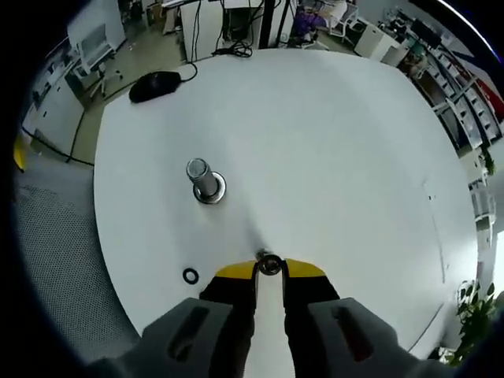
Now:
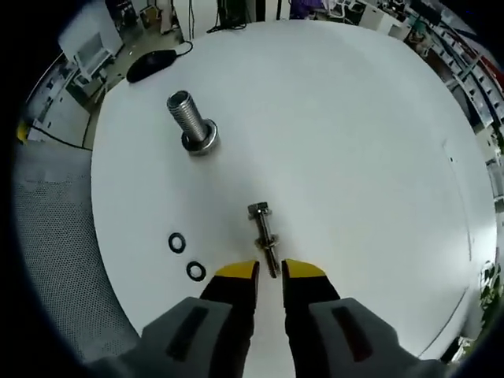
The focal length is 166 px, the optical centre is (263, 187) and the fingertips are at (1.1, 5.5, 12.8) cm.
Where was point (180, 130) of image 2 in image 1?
[192, 184]
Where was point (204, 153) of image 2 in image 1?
[212, 203]
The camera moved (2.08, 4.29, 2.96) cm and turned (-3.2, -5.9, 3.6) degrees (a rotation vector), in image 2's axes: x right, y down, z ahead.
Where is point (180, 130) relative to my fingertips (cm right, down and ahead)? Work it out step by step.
Match in image 1: (192, 184)
Lens distortion: too large to triangulate
Depth ≈ 16.3 cm
Right of the camera ≈ -9.3 cm
Down from the camera ≈ -6.5 cm
From the fingertips = (right, down, depth) - fingertips = (-9.3, -6.5, 16.3) - (1.1, 5.5, 12.8) = (-10.4, -12.0, 3.5) cm
If I closed now, would that point be between the fingertips? no
